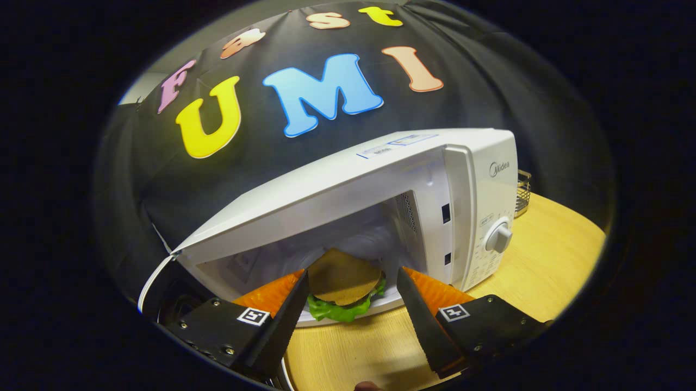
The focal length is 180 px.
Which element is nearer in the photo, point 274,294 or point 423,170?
point 274,294

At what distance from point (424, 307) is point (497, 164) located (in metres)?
0.13

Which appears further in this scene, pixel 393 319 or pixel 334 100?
pixel 334 100

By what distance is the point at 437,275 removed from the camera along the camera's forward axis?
0.18m

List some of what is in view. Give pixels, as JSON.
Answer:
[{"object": "white boxy microwave", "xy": [391, 195]}]

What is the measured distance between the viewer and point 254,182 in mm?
502

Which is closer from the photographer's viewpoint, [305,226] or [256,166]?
[305,226]

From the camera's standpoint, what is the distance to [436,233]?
151 millimetres

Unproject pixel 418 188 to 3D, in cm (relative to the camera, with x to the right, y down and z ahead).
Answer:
(5.0, -1.2, 12.8)

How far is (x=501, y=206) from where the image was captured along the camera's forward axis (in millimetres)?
121

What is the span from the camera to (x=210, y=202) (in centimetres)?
48.4

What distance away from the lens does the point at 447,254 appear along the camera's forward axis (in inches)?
6.60

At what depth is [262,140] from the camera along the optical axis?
46.7 centimetres

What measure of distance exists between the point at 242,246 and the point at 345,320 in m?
0.15

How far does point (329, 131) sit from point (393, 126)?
20.3cm

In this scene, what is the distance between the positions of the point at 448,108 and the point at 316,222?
67.6 centimetres

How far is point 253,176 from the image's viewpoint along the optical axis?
0.50 m

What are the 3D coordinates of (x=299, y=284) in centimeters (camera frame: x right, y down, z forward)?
(-4.1, 7.2, 11.8)
